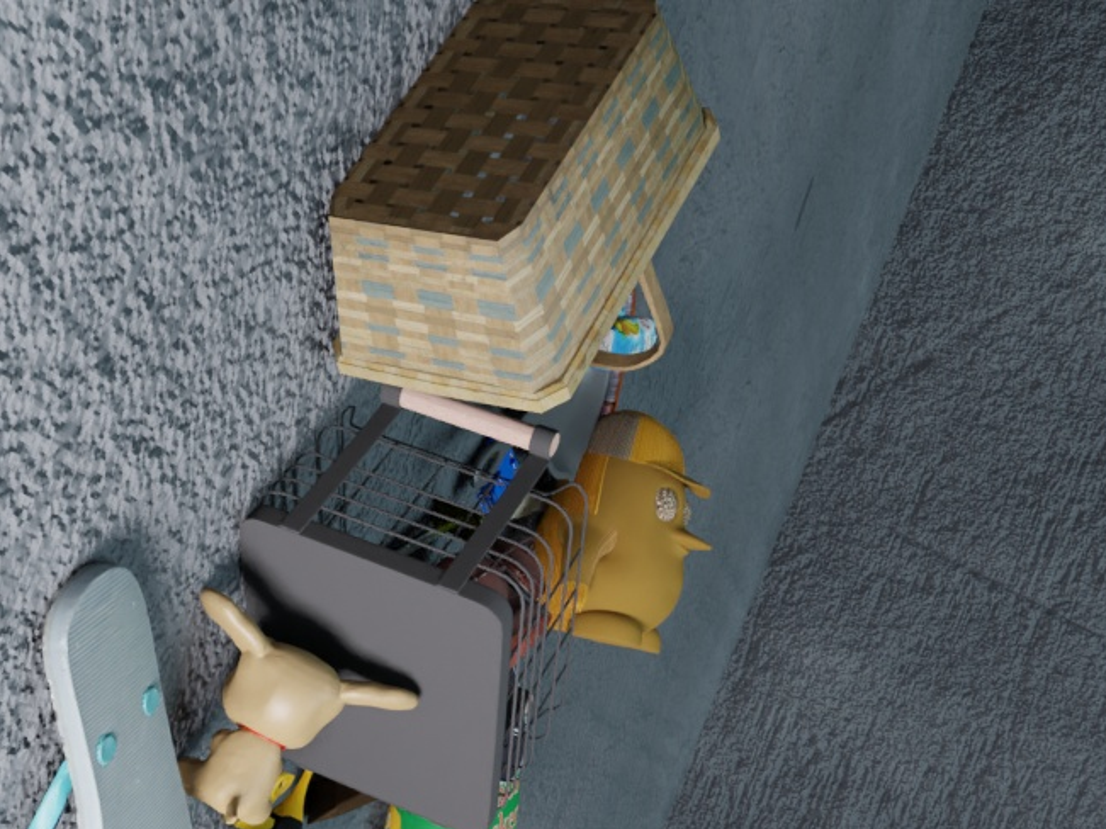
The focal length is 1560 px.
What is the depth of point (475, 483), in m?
1.167
